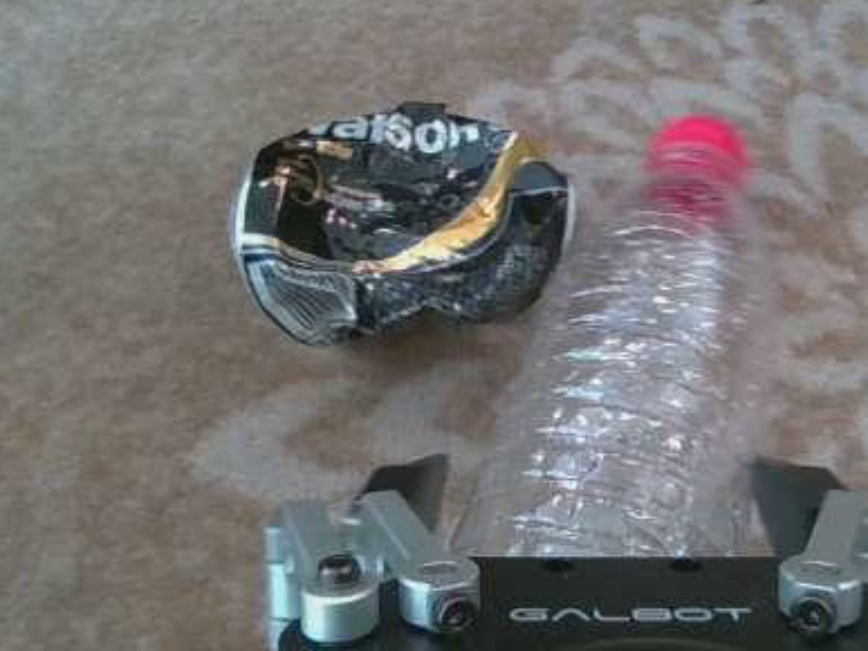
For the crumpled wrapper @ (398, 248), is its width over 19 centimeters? no
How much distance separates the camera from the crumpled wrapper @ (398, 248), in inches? 10.3
